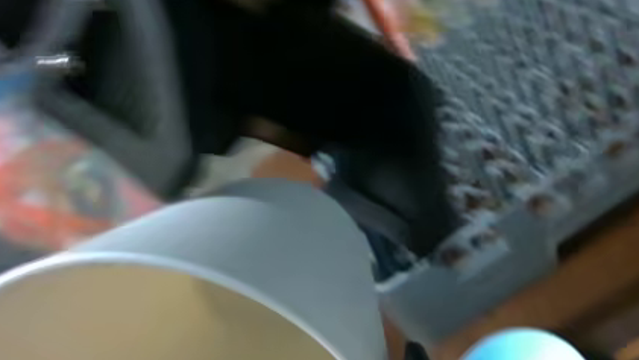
| the point at x=519, y=161 camera distance | 560mm |
| the point at x=591, y=312 camera depth | 411mm |
| sensor-to-point at x=563, y=186 distance | 417mm |
| distance from camera to the point at x=184, y=186 | 108mm |
| 3D distance between the point at x=418, y=146 and the point at x=591, y=312 | 339mm |
| the point at x=311, y=23 depth estimate | 180mm |
| the point at x=636, y=345 camera range | 369mm |
